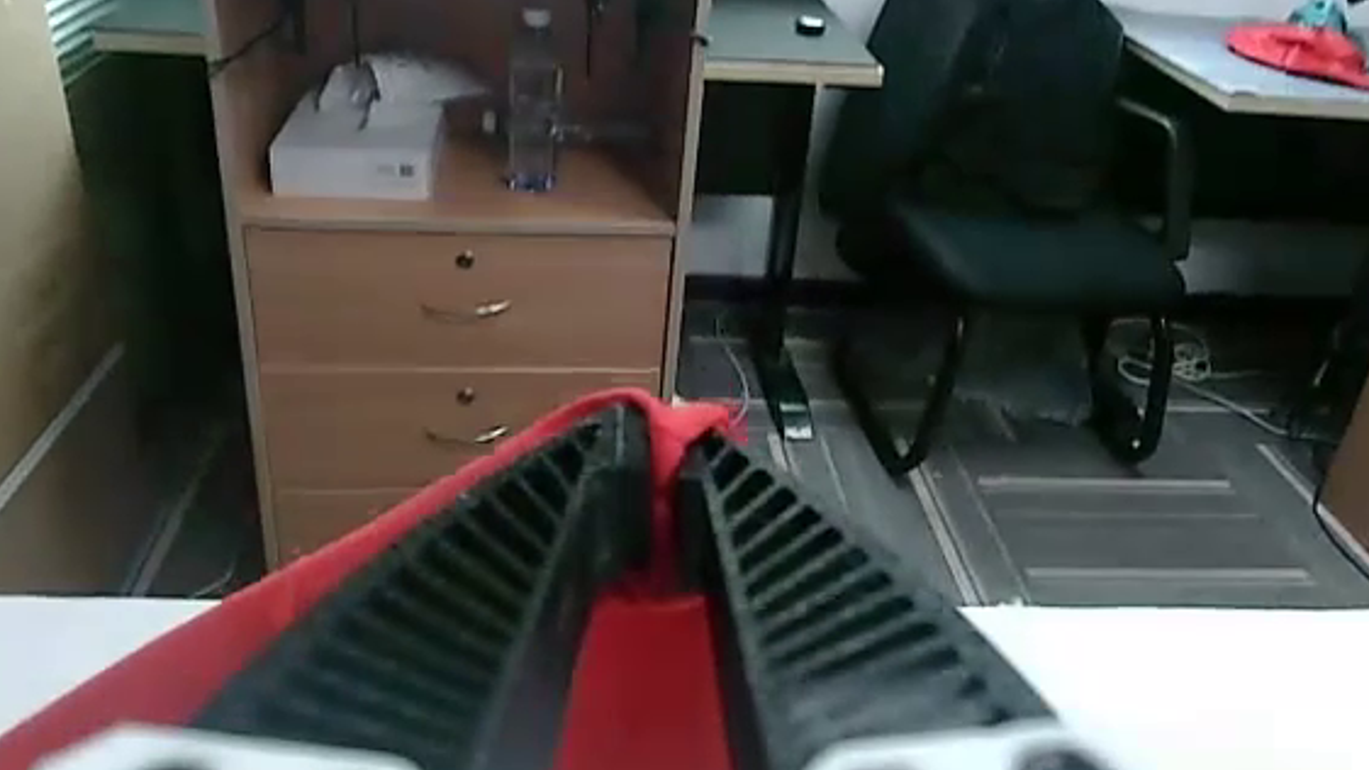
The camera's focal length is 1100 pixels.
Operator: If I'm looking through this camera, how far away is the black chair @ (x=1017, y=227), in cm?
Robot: 202.8 centimeters or so.
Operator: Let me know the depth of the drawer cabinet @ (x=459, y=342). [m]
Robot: Close to 1.491 meters.
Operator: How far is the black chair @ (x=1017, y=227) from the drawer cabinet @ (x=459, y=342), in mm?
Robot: The distance is about 1068 millimeters.
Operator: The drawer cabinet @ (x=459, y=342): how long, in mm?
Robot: Around 533 millimeters, longest side.
